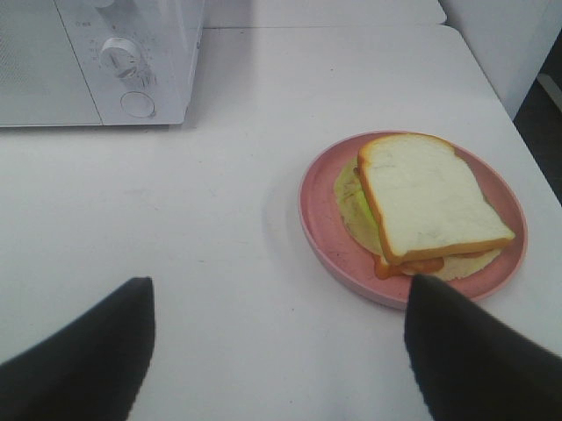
Prompt: how far away is the spot at (70, 84) from the camera in this shot
Response: Close to 469 millimeters.

Prompt: how far away is the spot at (107, 335) from the camera in this shot
Response: Close to 89 millimeters.

Prompt: how far away is the spot at (372, 228) from the camera in this shot
Response: Close to 393 millimeters.

